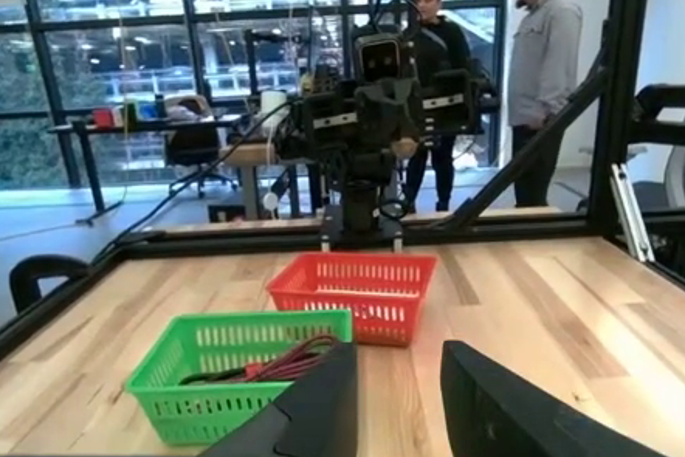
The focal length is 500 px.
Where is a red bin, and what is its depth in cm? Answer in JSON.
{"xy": [318, 274], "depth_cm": 59.8}
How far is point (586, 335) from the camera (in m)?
0.483
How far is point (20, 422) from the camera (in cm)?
39.7
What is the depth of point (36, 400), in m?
0.424
